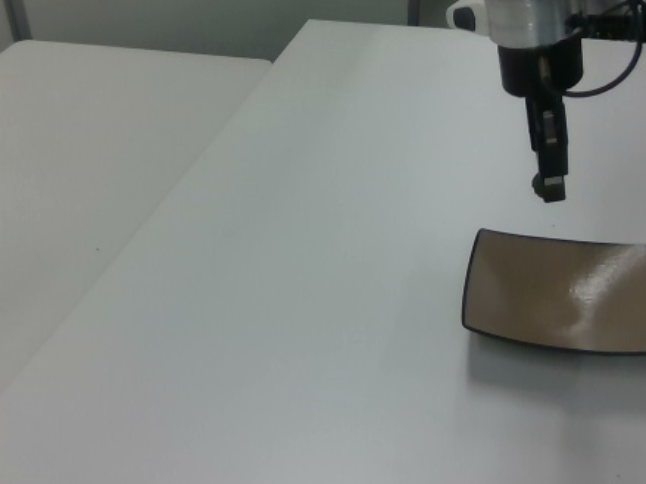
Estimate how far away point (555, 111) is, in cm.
84.8
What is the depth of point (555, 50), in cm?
82.1
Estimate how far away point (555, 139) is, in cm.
84.0
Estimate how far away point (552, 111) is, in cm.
84.9
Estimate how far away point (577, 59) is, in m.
0.834
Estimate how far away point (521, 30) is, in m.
0.803
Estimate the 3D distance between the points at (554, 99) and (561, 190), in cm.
11.4
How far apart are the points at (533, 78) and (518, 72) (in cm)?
1.5
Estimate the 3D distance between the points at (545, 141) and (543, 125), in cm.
1.9
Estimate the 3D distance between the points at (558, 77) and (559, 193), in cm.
13.3
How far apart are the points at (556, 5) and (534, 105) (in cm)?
10.2
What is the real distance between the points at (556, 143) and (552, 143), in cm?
0.4
